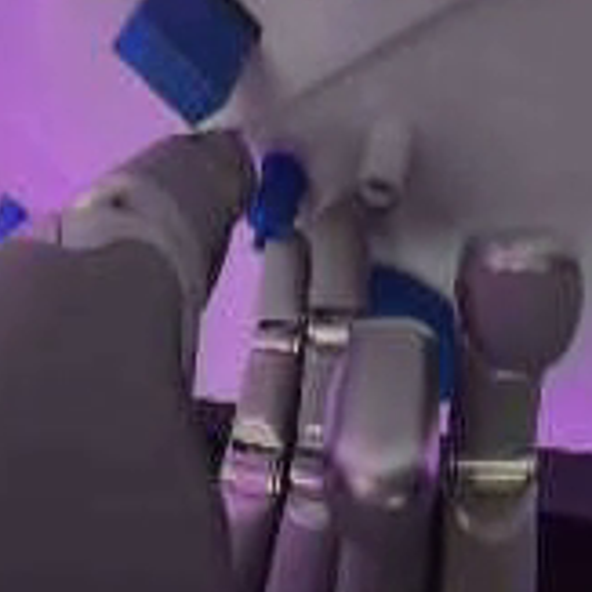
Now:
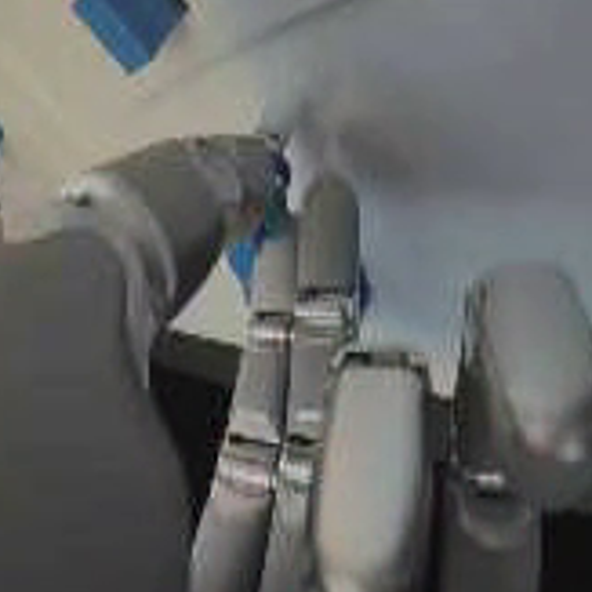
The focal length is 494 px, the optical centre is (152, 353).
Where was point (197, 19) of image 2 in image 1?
[273, 44]
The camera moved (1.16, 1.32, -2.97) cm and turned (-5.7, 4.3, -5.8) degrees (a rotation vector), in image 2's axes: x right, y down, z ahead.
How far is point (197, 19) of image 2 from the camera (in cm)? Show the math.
In image 1: (273, 44)
Lens distortion: too large to triangulate
Depth by eye: about 11.4 cm
